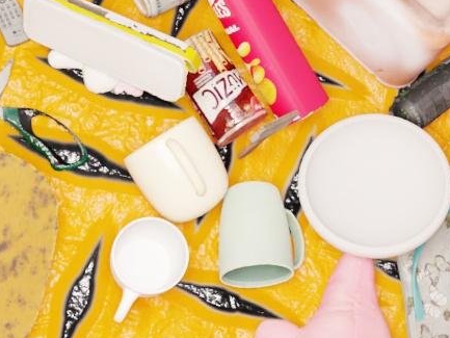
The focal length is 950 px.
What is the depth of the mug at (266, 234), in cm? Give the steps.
Opposite edges: (256, 180), (256, 288)
True size ~ 12.2 cm
Apparent size = 288 - 180 = 108 px
Depth = focal length * true size / apparent size = 950 * 12.2 / 108 = 107.3 cm
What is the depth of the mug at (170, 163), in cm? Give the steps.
Opposite edges: (157, 136), (206, 213)
True size ~ 10.1 cm
Apparent size = sqrt((206 - 157)**2 + (213 - 136)**2) = 91 px
Depth = focal length * true size / apparent size = 950 * 10.1 / 91 = 105.4 cm
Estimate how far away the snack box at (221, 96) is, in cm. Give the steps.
Opposite edges: (187, 39), (249, 130)
True size ~ 12.9 cm
Apparent size = sqrt((249 - 187)**2 + (130 - 39)**2) = 110 px
Depth = focal length * true size / apparent size = 950 * 12.9 / 110 = 111.4 cm
